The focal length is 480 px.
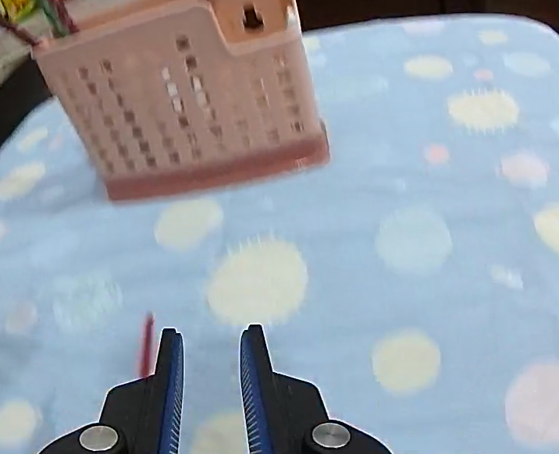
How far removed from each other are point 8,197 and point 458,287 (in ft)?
1.388

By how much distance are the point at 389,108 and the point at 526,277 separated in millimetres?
200

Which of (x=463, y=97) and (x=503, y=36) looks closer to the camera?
(x=463, y=97)

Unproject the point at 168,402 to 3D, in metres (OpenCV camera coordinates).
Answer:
(-0.021, 0.034, 0.088)

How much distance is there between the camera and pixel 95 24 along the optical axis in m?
0.335

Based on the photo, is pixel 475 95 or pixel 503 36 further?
pixel 503 36

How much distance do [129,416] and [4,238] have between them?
1.234 feet

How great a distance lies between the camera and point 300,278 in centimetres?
28.9

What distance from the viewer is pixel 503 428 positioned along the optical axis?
0.644 ft

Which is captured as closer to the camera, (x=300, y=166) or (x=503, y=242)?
(x=503, y=242)

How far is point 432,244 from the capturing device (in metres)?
0.284

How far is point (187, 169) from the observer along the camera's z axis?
362 millimetres

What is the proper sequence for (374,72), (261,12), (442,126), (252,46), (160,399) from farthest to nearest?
(374,72) → (442,126) → (261,12) → (252,46) → (160,399)

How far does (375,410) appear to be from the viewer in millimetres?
220

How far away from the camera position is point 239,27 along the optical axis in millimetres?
343

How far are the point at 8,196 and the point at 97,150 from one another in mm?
159

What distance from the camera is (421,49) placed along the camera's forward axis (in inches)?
18.48

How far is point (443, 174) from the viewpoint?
0.326 m

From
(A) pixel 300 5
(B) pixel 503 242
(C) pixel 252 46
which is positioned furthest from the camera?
(A) pixel 300 5

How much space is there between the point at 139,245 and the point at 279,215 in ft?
0.341

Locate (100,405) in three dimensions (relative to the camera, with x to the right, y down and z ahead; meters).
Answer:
(-0.100, 0.103, 0.250)

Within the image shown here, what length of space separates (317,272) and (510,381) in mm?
130

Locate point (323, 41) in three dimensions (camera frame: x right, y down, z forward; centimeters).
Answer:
(5.5, -21.1, 52.5)
